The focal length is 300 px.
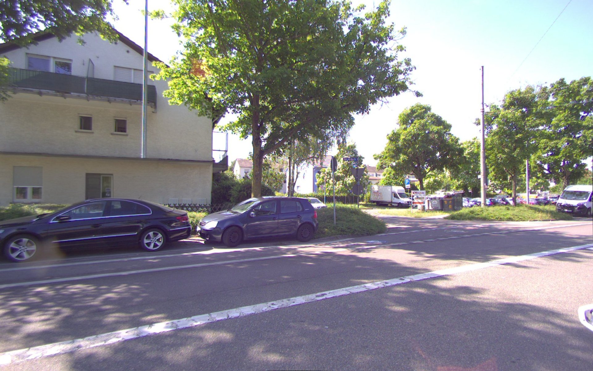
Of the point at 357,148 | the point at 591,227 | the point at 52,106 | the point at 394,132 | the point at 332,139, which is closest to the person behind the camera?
the point at 591,227

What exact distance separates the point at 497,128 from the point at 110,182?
25.9 meters

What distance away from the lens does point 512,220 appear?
17545 mm

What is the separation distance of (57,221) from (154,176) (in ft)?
34.0

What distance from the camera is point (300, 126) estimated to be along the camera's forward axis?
12.1m

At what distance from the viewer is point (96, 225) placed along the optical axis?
300 inches

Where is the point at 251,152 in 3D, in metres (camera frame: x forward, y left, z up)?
(13.06, 2.03, 1.45)

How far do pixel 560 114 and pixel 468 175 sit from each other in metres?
34.9

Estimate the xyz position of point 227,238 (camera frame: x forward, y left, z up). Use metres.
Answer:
(9.25, 2.17, -1.48)

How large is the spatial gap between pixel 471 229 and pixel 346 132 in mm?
11915

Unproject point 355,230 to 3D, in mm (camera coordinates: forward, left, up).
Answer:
(12047, -2244, -1611)

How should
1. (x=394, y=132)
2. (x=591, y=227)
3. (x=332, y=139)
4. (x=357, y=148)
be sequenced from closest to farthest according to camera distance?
(x=591, y=227)
(x=332, y=139)
(x=394, y=132)
(x=357, y=148)

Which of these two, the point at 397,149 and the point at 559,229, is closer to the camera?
the point at 559,229

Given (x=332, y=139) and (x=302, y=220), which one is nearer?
(x=302, y=220)

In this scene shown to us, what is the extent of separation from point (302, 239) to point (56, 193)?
13640 millimetres

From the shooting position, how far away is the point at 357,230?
12199mm

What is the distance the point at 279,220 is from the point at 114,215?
4664mm

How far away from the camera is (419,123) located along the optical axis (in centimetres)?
2586

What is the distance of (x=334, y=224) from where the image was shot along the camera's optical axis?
12.0 meters

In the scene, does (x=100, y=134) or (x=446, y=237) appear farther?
(x=100, y=134)

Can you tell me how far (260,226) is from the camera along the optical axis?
31.8 feet

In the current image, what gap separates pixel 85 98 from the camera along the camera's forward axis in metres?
15.1

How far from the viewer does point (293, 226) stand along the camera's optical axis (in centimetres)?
1026
